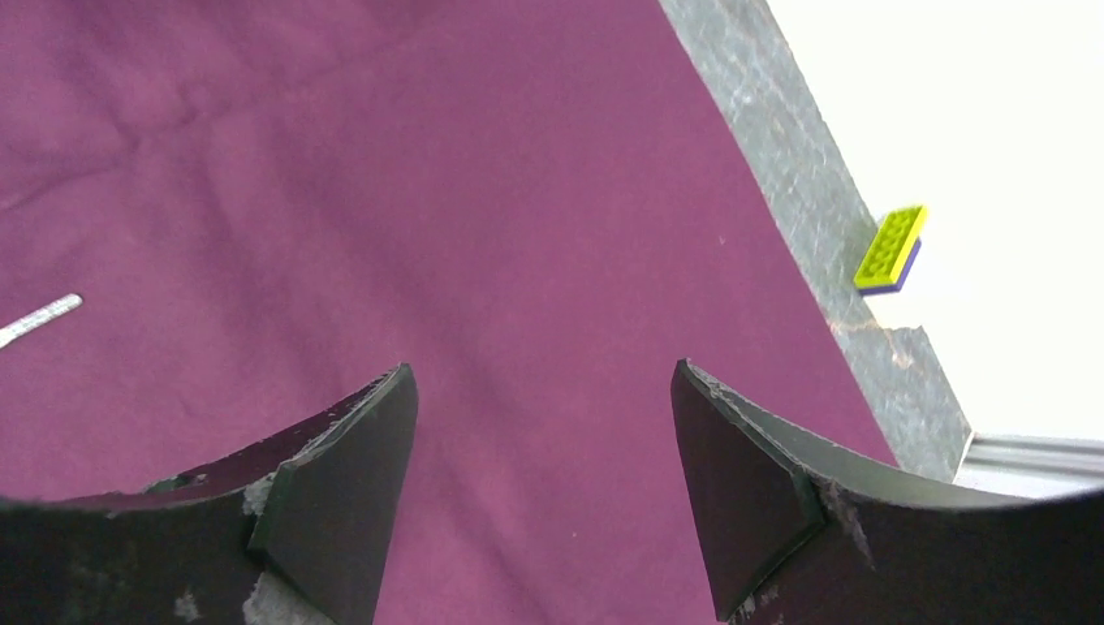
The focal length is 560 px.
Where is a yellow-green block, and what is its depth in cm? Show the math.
Location: (891, 246)
Endpoints: (872, 240), (913, 259)
Span in pixels = sqrt((913 - 872)**2 + (259 - 240)**2) = 45 px
True span ~ 3.8 cm
Depth = focal length * true span / span in pixels = 560 * 3.8 / 45 = 47.3 cm
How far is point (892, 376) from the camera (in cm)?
49.3
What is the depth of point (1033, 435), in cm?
54.7
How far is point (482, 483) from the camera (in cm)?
27.8
